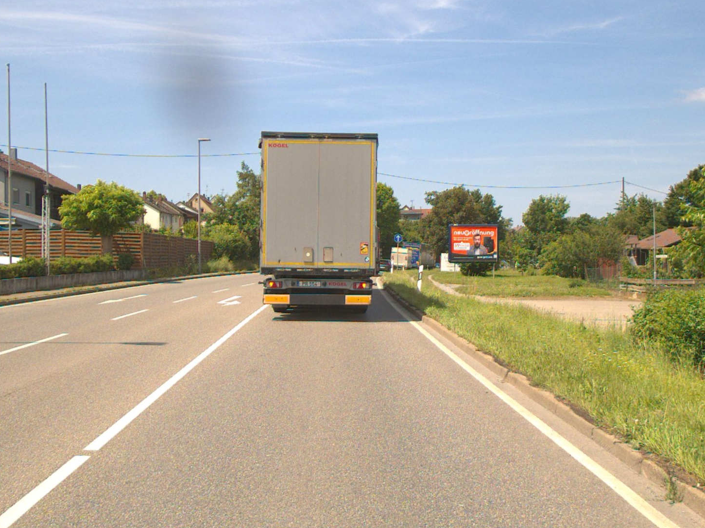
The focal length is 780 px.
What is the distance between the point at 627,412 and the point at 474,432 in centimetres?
125

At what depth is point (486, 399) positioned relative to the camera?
8.25 metres

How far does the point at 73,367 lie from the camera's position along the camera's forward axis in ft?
33.7

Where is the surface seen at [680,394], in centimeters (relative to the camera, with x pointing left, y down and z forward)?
(-320, 121, 772)

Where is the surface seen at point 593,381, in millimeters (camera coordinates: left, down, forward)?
(-2407, 1123, 7884)

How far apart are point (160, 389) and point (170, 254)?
3516 centimetres

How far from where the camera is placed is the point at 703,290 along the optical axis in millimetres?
12638

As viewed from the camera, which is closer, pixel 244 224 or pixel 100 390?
pixel 100 390

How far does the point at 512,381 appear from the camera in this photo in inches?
367

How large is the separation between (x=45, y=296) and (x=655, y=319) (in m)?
17.6

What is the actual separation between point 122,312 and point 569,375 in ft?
44.3

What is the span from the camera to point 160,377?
31.3 feet

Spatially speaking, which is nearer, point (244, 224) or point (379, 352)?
point (379, 352)

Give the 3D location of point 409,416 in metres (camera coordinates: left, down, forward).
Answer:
(-0.53, 1.36, 7.38)

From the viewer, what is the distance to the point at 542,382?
8525 millimetres

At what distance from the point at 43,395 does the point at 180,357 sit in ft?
10.1

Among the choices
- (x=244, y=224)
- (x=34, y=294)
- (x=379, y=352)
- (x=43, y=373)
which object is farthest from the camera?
(x=244, y=224)

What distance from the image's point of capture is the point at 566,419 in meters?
7.30

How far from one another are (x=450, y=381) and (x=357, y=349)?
3.32 meters

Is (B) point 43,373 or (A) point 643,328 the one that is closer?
(B) point 43,373

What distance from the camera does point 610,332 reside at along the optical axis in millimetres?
13611

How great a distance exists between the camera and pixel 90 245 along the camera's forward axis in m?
37.6

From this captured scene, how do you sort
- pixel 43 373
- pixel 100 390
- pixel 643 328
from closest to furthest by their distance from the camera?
pixel 100 390 → pixel 43 373 → pixel 643 328
